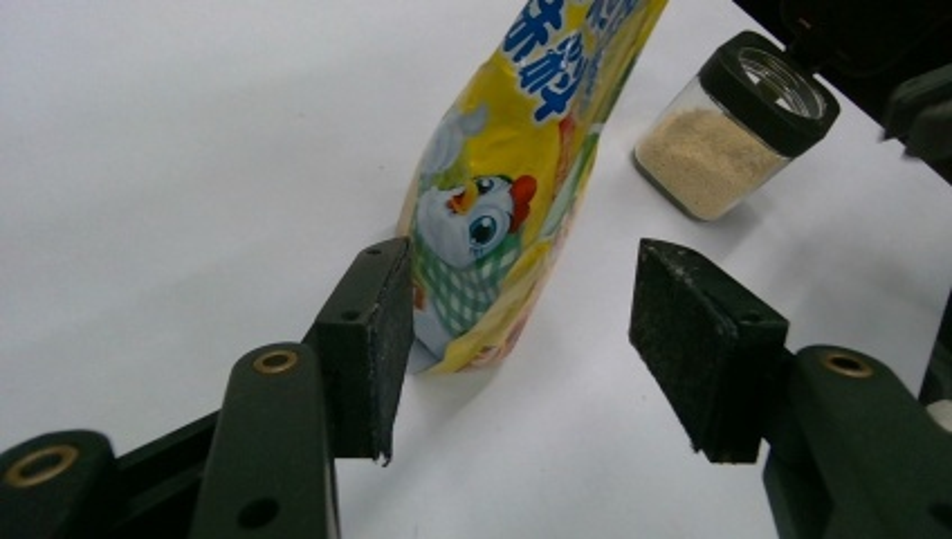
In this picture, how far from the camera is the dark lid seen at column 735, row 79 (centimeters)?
Approx. 25.2 cm
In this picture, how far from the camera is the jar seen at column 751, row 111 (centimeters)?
Approx. 25.4 cm
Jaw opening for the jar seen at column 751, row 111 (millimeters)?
Approx. 67 mm
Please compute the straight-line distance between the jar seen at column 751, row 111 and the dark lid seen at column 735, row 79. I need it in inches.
Approx. 0.7 in
